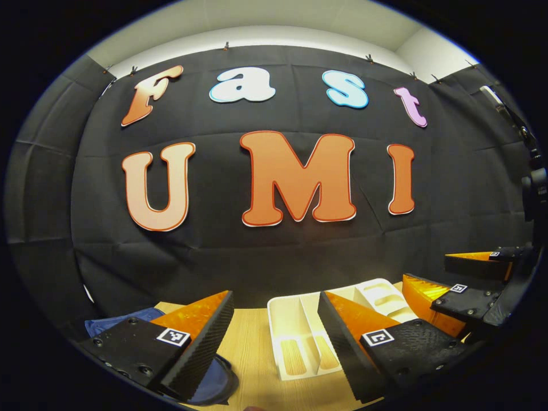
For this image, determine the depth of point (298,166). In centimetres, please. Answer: 53.7 centimetres
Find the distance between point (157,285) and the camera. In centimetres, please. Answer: 58.1 centimetres
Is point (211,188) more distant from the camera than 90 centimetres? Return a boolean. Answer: false
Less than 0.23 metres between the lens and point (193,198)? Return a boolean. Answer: false
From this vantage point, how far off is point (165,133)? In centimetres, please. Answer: 50.6 centimetres
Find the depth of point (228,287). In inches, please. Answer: 23.4 inches
